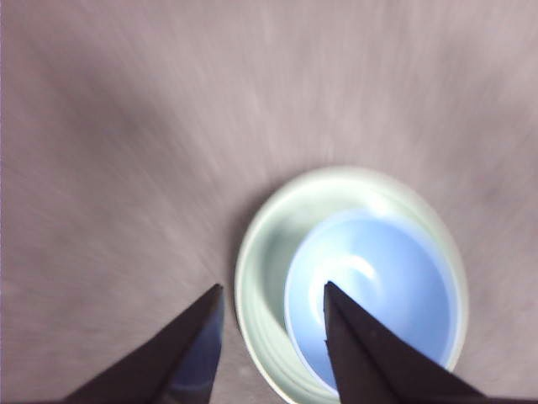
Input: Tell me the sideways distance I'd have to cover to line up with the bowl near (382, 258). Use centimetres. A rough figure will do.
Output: About 9 centimetres right, I think.
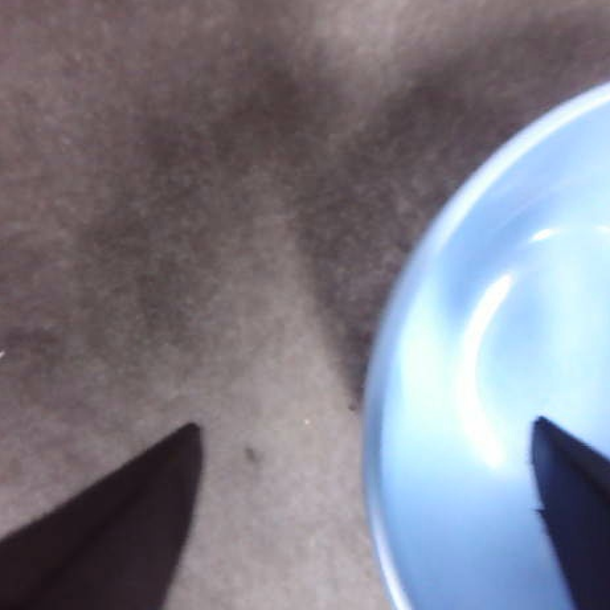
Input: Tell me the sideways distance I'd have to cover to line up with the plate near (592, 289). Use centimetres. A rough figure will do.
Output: About 6 centimetres right, I think.
